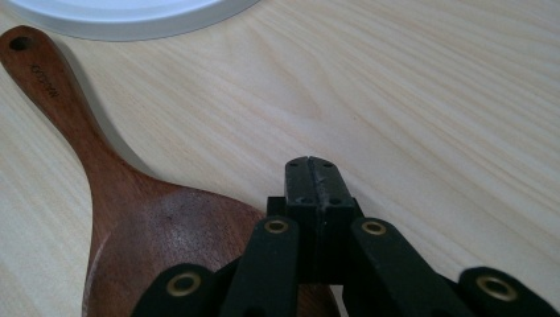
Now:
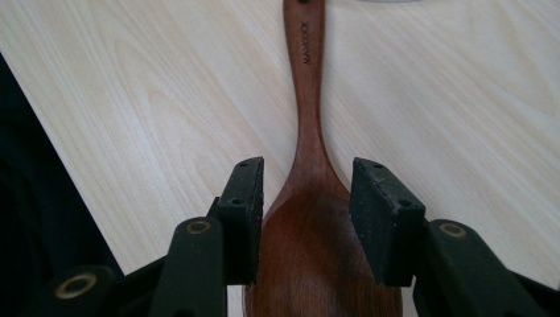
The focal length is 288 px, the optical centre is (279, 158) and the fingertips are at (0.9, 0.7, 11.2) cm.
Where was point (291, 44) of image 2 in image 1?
[27, 89]
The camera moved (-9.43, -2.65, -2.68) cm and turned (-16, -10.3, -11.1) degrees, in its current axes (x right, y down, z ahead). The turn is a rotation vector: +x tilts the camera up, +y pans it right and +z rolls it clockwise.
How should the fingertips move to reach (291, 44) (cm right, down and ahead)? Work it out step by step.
In image 1: (27, 89)
Lens distortion: small
With the camera's turn undone = (27, 89) rotated by (16, 10.3, 11.1) degrees = (106, -33)
Parallax in x = 106 − 291 = -185 px
Pixels from centre = 106 − 279 = -173 px
Depth = (focal length × move right − pixels from centre × move ahead) / parallax = (288 × (-9.43) − (-173) × (-2.68)) / (-185) = (-2715.84 − 463.64) / (-185) = -3179.48 / (-185) = 17.2 cm
Right of the camera = (x − centre x) × depth / focal length = (291 − 279) × 17.2 / 288 = 0.7 cm
Down from the camera = (y − centre y) × depth / focal length = (44 − 158) × 17.2 / 288 = -6.8 cm
Offset = (right, down, depth) − fingertips = (0.7, -6.8, 17.2) − (0.9, 0.7, 11.2) = (-0.2, -7.5, 6.0) cm
Between the fingers? no
